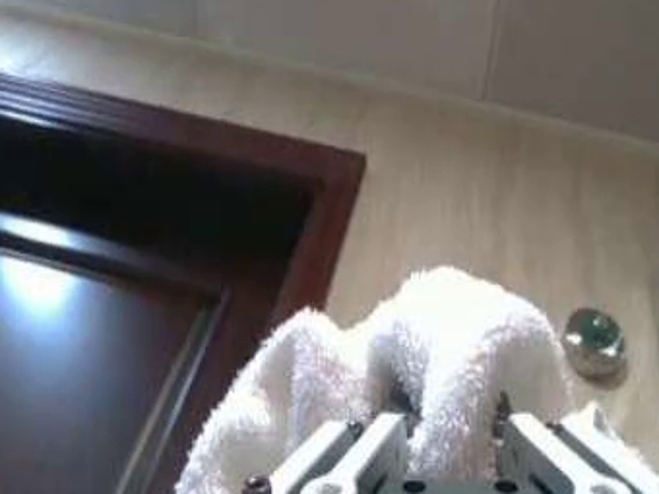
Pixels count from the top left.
Q1. How far is the spot at pixel (363, 287) from me, looking through this camera in feet?
A1. 3.2

Q2. Depth reading at the spot at pixel (159, 223) in feet?
A2. 4.0

Q3. Which one is less deep in the scene, the spot at pixel (121, 380) or the spot at pixel (179, 10)?
A3. spot at pixel (121, 380)

Q4. depth of the spot at pixel (241, 90)
Use feet.
A4. 4.3

Q5. How far off is the spot at pixel (159, 223) from the spot at pixel (45, 198) in feet?
A5. 0.7

